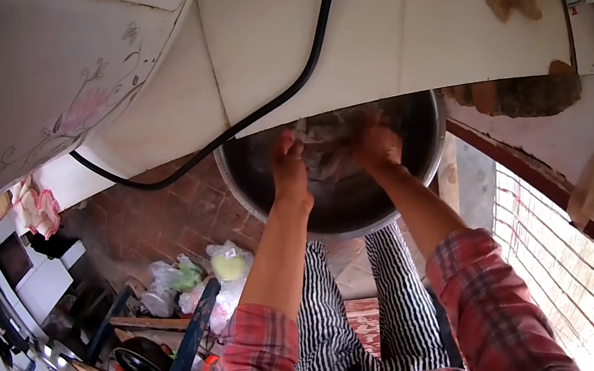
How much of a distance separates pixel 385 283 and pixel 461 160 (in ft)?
1.919

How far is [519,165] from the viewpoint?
34.0cm

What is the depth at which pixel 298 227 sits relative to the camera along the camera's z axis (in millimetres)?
349

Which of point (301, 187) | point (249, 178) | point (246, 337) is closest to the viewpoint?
point (246, 337)

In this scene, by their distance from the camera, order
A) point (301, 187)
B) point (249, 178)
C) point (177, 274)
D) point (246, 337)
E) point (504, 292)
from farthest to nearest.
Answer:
point (177, 274), point (249, 178), point (301, 187), point (246, 337), point (504, 292)

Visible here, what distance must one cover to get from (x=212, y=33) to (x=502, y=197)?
1233mm

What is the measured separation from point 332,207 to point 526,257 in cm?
90.7

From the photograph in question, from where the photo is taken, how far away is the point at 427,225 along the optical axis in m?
0.308

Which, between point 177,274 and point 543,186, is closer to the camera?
point 543,186

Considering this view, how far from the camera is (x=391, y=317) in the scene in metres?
0.537

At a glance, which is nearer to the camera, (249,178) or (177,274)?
(249,178)

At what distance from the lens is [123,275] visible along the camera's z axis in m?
1.384

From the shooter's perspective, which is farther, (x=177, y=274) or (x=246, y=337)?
(x=177, y=274)

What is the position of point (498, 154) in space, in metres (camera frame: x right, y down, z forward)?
(0.375, -0.063, 0.408)

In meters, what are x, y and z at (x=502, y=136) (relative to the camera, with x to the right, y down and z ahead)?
(0.363, -0.094, 0.380)

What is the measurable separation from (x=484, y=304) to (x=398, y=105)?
34.8 centimetres

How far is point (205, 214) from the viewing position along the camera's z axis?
3.608 feet

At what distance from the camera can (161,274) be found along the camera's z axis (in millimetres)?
1081

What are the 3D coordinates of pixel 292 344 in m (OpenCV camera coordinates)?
(-0.012, 0.186, 0.282)

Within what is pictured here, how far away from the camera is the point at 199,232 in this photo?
1.141m

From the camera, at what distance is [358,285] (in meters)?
1.152

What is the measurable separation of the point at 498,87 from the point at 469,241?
0.162 metres

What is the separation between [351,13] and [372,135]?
0.932ft
